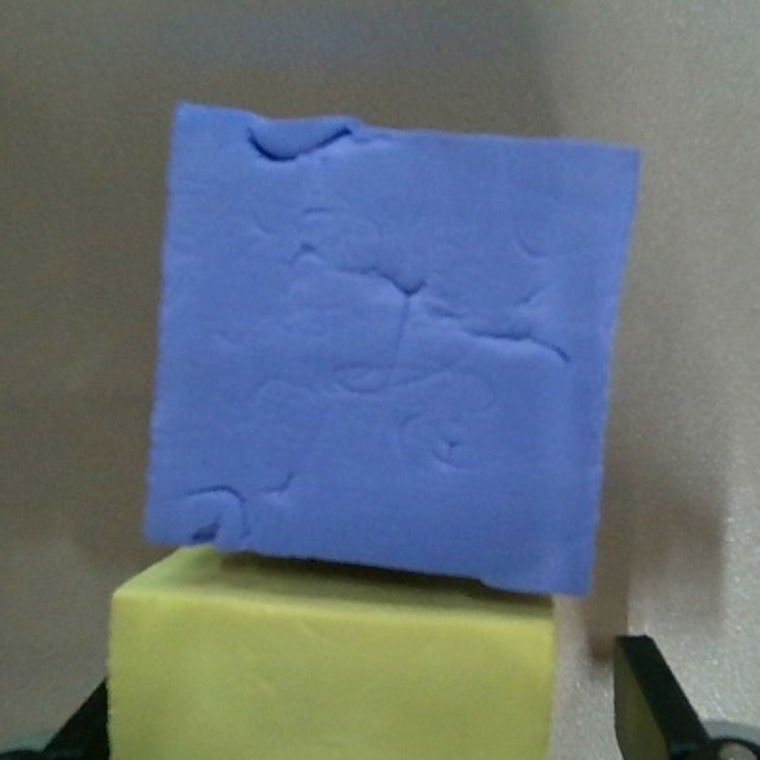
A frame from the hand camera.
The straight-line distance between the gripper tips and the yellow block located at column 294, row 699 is 6.5 cm.
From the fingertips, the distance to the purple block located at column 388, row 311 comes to 9.7 cm.
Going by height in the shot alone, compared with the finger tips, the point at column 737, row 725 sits lower.
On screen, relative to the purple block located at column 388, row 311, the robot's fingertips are lower.
